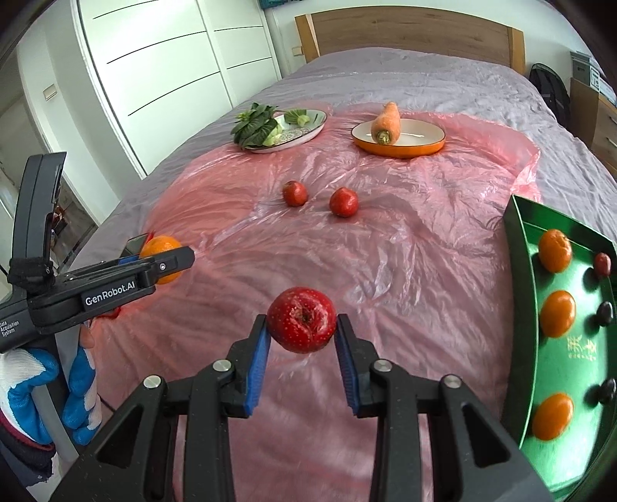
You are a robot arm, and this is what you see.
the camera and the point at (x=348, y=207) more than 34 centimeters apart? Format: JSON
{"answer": false}
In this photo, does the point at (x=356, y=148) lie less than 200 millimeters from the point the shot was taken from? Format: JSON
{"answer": false}
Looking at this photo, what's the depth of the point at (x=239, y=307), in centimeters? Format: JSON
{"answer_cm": 21.0}
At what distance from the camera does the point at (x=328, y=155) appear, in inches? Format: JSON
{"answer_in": 13.8}
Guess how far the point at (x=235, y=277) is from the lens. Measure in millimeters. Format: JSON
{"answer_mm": 233}
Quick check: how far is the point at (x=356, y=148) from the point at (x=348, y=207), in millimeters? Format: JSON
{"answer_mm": 177}
